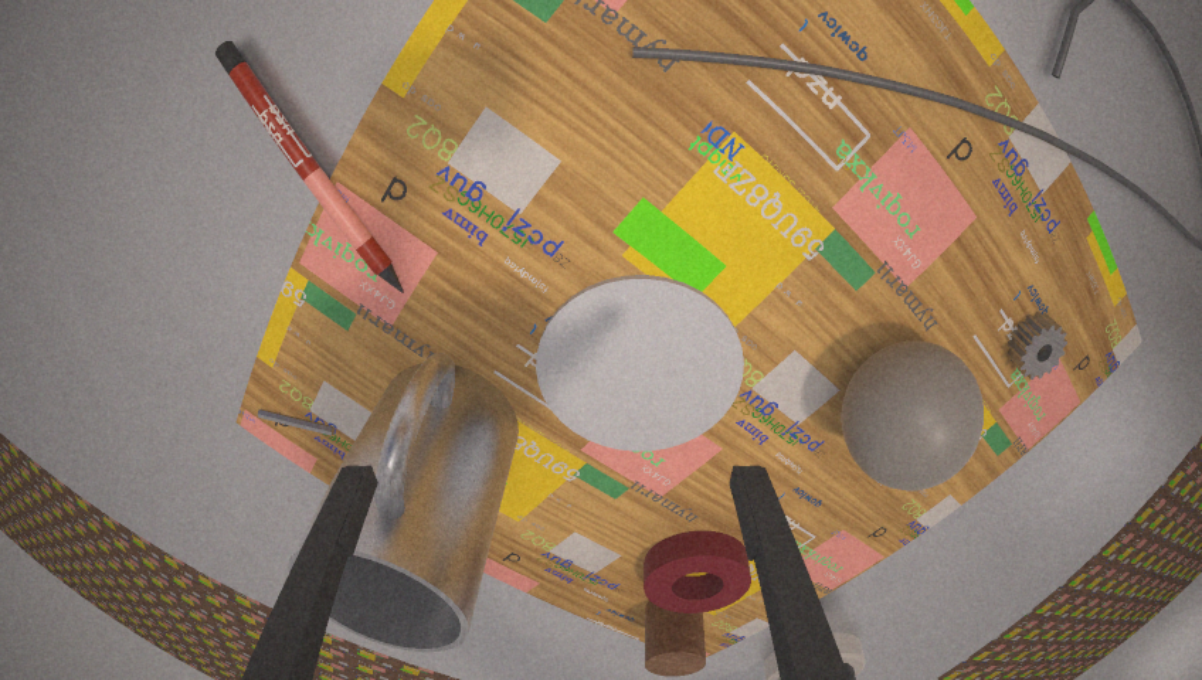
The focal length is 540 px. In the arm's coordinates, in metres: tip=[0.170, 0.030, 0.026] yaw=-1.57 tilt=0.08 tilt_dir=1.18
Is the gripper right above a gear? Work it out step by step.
Gear: pixel (1035, 339)
Going straight down, the gripper lands at: (588, 269)
Gap right in the picture ≈ 0.221 m
Gap up in the picture ≈ -0.017 m
Picture right, in the arm's axes = (cos(yaw), sin(yaw)) = (cos(-1.57), sin(-1.57)) = (0.001, -1.000)
Picture up, in the arm's axes = (-sin(yaw), cos(yaw)) = (1.000, 0.001)
Move = gap right · picture right + gap up · picture up = 0.221 · (0.001, -1.000) + (-0.017) · (1.000, 0.001) = (-0.017, -0.221) m
Goal = tip + move = (0.170, 0.030) + (-0.017, -0.221) = (0.153, -0.191) m
Distance to move = √((-0.017)² + (-0.221)²) = 0.222 m
Lined up (within 0.02 m)? 0.222 ≥ 0.02, so no
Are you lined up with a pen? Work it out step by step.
Pen: pixel (305, 163)
Going straight down, the gripper lands at: (588, 269)
Gap right in the picture ≈ -0.117 m
Gap up in the picture ≈ 0.053 m
Picture right, in the arm's axes = (cos(yaw), sin(yaw)) = (cos(-1.57), sin(-1.57)) = (0.001, -1.000)
Picture up, in the arm's axes = (-sin(yaw), cos(yaw)) = (1.000, 0.001)
Move = gap right · picture right + gap up · picture up = -0.117 · (0.001, -1.000) + 0.053 · (1.000, 0.001) = (0.053, 0.117) m
Goal = tip + move = (0.170, 0.030) + (0.053, 0.117) = (0.223, 0.147) m
Distance to move = √(0.053² + 0.117²) = 0.128 m
Lined up (within 0.02 m)? 0.128 ≥ 0.02, so no
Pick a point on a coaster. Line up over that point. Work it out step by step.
Coaster: pixel (639, 363)
Going straight down, the gripper lands at: (588, 269)
Gap right in the picture ≈ 0.023 m
Gap up in the picture ≈ -0.043 m
Picture right, in the arm's axes = (cos(yaw), sin(yaw)) = (cos(-1.57), sin(-1.57)) = (0.001, -1.000)
Picture up, in the arm's axes = (-sin(yaw), cos(yaw)) = (1.000, 0.001)
Move = gap right · picture right + gap up · picture up = 0.023 · (0.001, -1.000) + (-0.043) · (1.000, 0.001) = (-0.043, -0.023) m
Goal = tip + move = (0.170, 0.030) + (-0.043, -0.023) = (0.127, 0.007) m
Distance to move = √((-0.043)² + (-0.023)²) = 0.049 m
Lined up to begin with (within 0.02 m)? 0.049 ≥ 0.02, so no
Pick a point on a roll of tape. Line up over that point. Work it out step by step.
Roll of tape: pixel (692, 558)
Going straight down, the gripper lands at: (588, 269)
Gap right in the picture ≈ 0.058 m
Gap up in the picture ≈ -0.167 m
Picture right, in the arm's axes = (cos(yaw), sin(yaw)) = (cos(-1.57), sin(-1.57)) = (0.001, -1.000)
Picture up, in the arm's axes = (-sin(yaw), cos(yaw)) = (1.000, 0.001)
Move = gap right · picture right + gap up · picture up = 0.058 · (0.001, -1.000) + (-0.167) · (1.000, 0.001) = (-0.167, -0.058) m
Goal = tip + move = (0.170, 0.030) + (-0.167, -0.058) = (0.003, -0.028) m
Distance to move = √((-0.167)² + (-0.058)²) = 0.177 m
Lined up to begin with (within 0.02 m)? 0.177 ≥ 0.02, so no
